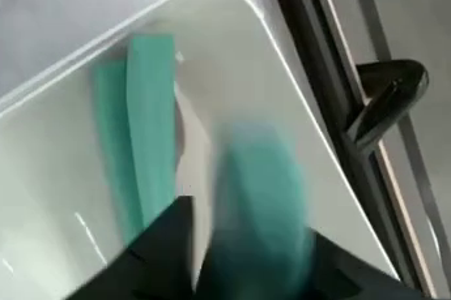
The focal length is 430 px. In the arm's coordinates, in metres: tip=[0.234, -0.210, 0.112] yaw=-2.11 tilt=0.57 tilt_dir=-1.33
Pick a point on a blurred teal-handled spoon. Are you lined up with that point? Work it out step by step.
Blurred teal-handled spoon: at (259, 234)
Going straight down, the gripper lands at: (120, 192)
Offset right in the image ≈ -0.017 m, after correcting for the viewing angle (in raw pixels, the point is right of the landing spot)
Offset up in the image ≈ 0.003 m
Image right, in the arm's axes = (cos(yaw), sin(yaw)) = (cos(-2.11), sin(-2.11)) = (-0.513, -0.858)
Image up, in the arm's axes = (-sin(yaw), cos(yaw)) = (0.858, -0.513)
Move = offset right * image right + offset up * image up = -0.017 * (-0.513, -0.858) + 0.003 * (0.858, -0.513) = (0.011, 0.013) m
Goal = tip + move = (0.234, -0.210) + (0.011, 0.013) = (0.245, -0.197) m
Length of the move = sqrt(0.011^2 + 0.013^2) = 0.017 m
Lined up (within 0.02 m)? 0.017 < 0.02, so yes
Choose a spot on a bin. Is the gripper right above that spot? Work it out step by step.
Bin: at (8, 193)
Going straight down, the gripper lands at: (120, 192)
Offset right in the image ≈ -0.049 m
Offset up in the image ≈ 0.000 m
Image right, in the arm's axes = (cos(yaw), sin(yaw)) = (cos(-2.11), sin(-2.11)) = (-0.513, -0.858)
Image up, in the arm's axes = (-sin(yaw), cos(yaw)) = (0.858, -0.513)
Move = offset right * image right + offset up * image up = -0.049 * (-0.513, -0.858) + 0.000 * (0.858, -0.513) = (0.025, 0.042) m
Goal = tip + move = (0.234, -0.210) + (0.025, 0.042) = (0.259, -0.168) m
Length of the move = sqrt(0.025^2 + 0.042^2) = 0.049 m
Lined up (within 0.02 m)? 0.049 >= 0.02, so no
